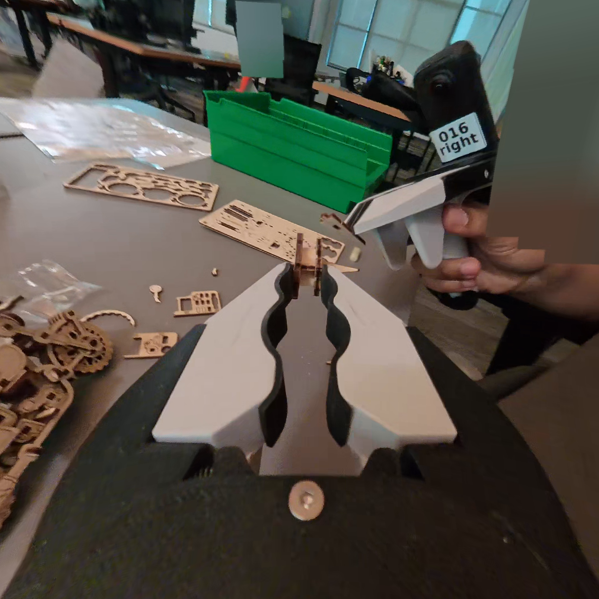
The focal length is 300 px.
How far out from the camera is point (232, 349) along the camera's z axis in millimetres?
87

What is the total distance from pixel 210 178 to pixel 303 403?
1.314 ft

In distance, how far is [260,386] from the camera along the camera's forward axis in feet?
0.247

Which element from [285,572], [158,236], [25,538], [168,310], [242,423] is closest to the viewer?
[285,572]

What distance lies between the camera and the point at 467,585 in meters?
0.041

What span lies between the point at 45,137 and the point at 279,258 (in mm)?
415

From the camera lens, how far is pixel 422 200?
178 millimetres

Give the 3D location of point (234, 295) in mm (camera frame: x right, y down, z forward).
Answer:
(-60, -4, 284)

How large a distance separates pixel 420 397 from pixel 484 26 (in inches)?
284.46

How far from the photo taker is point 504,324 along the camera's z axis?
165.8 centimetres

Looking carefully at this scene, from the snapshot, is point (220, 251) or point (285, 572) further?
point (220, 251)

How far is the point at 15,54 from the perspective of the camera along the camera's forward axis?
367.7 cm

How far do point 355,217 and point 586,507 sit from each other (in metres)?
0.192

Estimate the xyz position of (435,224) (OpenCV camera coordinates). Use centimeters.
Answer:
(9.3, -5.1, 20.1)

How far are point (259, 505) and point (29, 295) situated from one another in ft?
0.873

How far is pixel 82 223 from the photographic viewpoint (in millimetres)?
317

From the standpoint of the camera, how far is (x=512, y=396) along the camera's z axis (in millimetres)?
234

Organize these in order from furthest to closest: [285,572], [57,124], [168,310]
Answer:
1. [57,124]
2. [168,310]
3. [285,572]

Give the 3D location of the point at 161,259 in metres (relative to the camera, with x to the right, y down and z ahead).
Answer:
(-0.136, -0.040, 0.301)

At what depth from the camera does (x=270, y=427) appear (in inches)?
2.89

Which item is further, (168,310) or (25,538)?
(168,310)

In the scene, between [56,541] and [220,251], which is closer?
[56,541]

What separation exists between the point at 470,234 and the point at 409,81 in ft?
8.470
